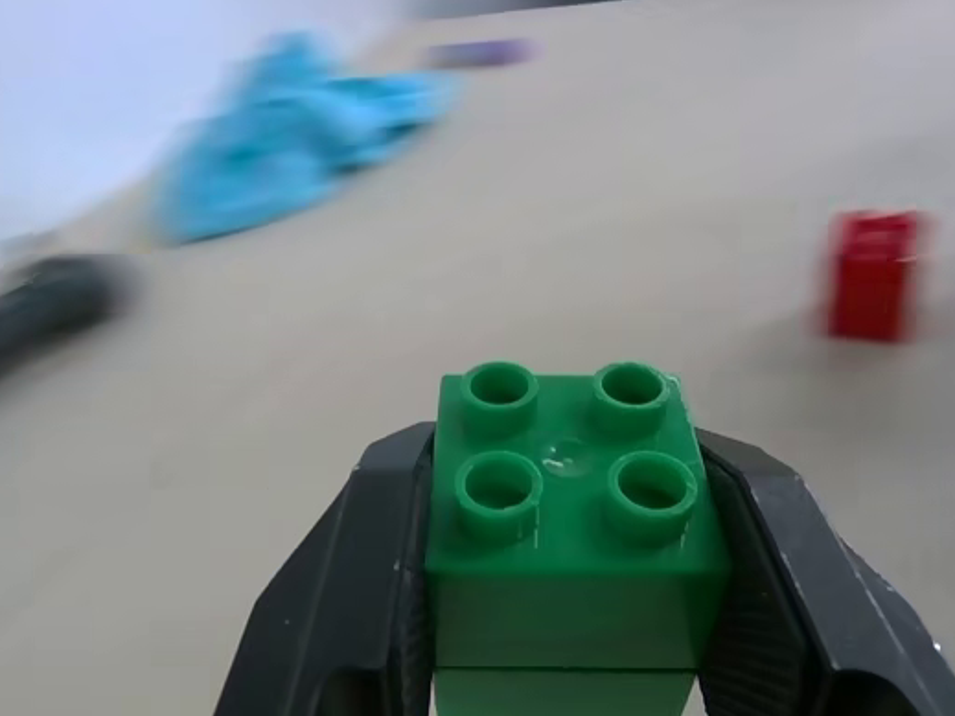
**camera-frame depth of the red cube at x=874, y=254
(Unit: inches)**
Around 10.6 in

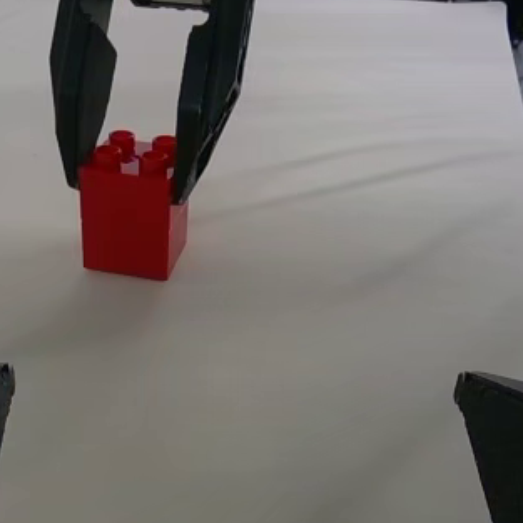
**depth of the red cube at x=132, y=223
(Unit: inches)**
Around 8.9 in

